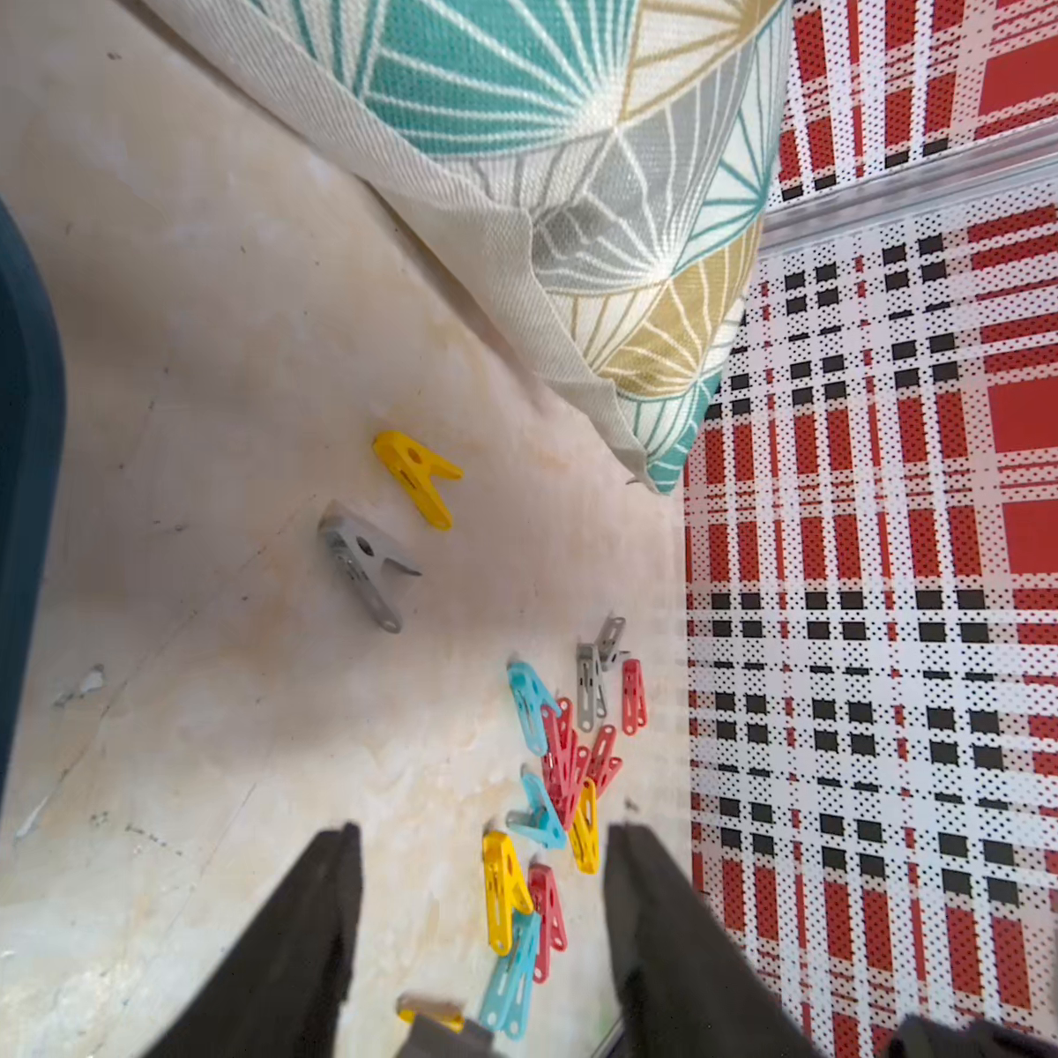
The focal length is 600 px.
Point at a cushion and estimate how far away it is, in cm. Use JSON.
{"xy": [562, 134], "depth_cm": 16.7}
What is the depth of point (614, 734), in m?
0.456
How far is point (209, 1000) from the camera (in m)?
0.061
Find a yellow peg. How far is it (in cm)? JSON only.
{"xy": [586, 839], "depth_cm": 40.0}
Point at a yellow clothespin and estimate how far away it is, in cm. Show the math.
Location: (503, 875)
Opposite edges: (504, 833), (512, 943)
Size in pixels = √((512 − 504)² + (943 − 833)²) = 110 px
True size ≈ 5.5 cm
Distance = focal length × true size ÷ size in pixels = 600 × 5.5 ÷ 110 = 30.0 cm
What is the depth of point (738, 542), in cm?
72.7
